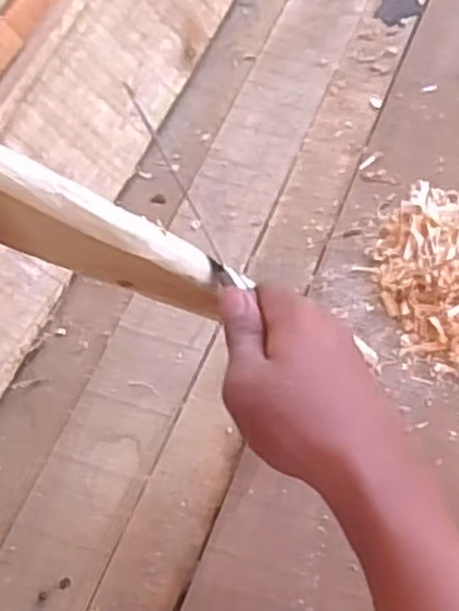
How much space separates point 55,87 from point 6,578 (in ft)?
1.456

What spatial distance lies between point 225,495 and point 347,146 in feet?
1.285

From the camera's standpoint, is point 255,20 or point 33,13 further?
point 255,20

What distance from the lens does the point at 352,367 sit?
361 millimetres

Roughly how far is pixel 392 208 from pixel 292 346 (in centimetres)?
40.3

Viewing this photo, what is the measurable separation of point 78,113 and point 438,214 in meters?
0.349

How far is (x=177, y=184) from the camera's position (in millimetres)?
762

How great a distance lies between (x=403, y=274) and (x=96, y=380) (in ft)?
0.955

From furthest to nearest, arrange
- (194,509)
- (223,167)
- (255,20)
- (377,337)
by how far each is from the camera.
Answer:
(255,20) > (223,167) > (377,337) > (194,509)

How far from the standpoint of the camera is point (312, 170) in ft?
2.502

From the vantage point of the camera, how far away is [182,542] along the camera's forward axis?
0.561m

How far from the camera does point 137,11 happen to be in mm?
797

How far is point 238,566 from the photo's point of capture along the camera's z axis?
0.541 metres

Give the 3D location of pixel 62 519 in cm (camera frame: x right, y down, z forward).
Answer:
(-13.6, 17.6, 57.9)

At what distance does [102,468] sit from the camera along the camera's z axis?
60.1cm

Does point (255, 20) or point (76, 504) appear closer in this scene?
point (76, 504)

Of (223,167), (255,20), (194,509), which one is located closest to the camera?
(194,509)

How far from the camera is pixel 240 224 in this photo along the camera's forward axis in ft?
2.383

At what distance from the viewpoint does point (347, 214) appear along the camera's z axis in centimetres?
72.5

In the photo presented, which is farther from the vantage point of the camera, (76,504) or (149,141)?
(149,141)

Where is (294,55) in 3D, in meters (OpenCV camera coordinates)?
(0.073, -0.263, 0.849)

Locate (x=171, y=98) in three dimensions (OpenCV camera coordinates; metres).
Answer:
(-0.057, -0.204, 0.799)

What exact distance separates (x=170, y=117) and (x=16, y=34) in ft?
0.519
